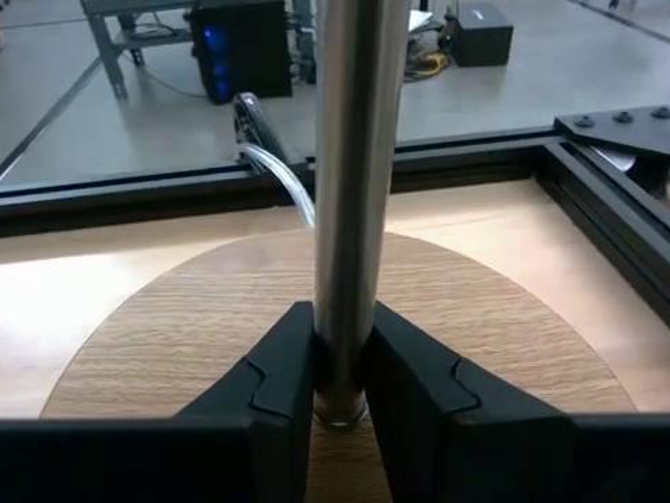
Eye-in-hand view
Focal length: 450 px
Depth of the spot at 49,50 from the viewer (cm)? Looks like 337.1 centimeters.
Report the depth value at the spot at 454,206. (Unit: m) Estimated at 0.227 meters.
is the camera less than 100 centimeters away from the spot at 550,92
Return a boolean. False
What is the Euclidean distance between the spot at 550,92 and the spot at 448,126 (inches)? They're about 23.4 inches apart.
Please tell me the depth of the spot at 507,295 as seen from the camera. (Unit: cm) 14.0 centimeters, roughly.
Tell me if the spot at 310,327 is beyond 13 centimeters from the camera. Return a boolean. False
